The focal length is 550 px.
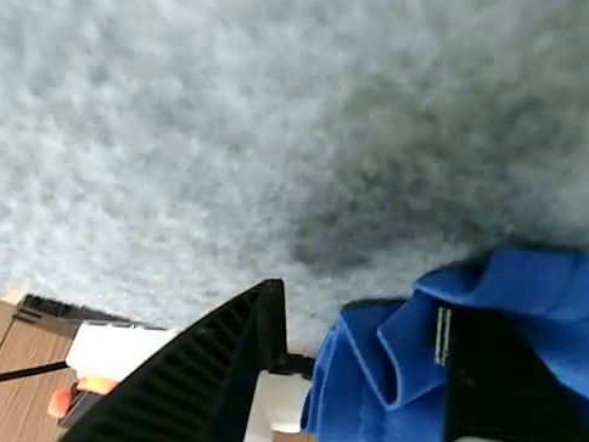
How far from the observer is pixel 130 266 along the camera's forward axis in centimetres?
15.6

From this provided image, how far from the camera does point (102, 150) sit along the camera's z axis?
0.347 feet

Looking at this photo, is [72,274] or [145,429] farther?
[72,274]

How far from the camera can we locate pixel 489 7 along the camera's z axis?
0.212 ft

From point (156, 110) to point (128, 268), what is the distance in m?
0.077

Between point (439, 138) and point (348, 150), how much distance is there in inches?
0.61

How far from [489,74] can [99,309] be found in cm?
17.2

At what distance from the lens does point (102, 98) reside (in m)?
0.091

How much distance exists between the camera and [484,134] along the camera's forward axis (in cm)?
8.4

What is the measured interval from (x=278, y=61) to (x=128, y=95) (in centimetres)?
2.8

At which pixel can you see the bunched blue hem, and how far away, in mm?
(404, 346), 118 mm

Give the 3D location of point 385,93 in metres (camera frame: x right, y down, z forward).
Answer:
(0.013, -0.019, 0.080)

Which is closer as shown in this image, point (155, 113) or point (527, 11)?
point (527, 11)

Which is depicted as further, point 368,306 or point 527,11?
point 368,306

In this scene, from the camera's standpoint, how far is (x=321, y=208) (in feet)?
0.364

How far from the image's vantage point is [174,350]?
0.344 ft

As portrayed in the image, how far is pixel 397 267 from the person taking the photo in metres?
0.127

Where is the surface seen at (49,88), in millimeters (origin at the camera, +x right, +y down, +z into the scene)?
(-40, -22, 92)
